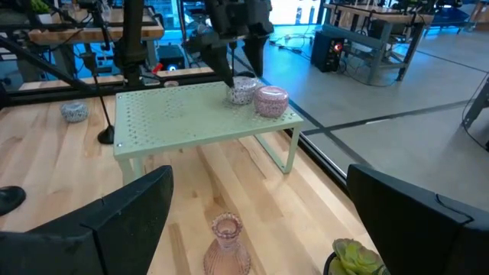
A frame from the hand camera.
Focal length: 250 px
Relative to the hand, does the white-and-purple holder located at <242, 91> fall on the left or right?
Left

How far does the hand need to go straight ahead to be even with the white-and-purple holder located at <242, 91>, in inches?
14.5 in

